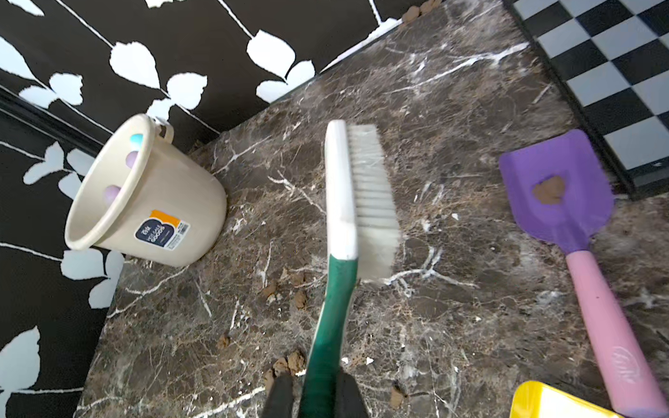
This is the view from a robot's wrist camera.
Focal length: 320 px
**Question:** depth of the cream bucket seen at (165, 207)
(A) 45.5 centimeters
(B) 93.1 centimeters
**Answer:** A

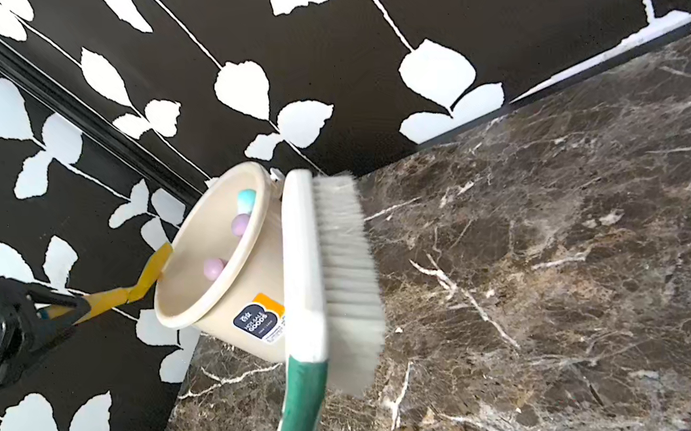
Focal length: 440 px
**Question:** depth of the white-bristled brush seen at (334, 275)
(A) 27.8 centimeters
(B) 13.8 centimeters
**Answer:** B

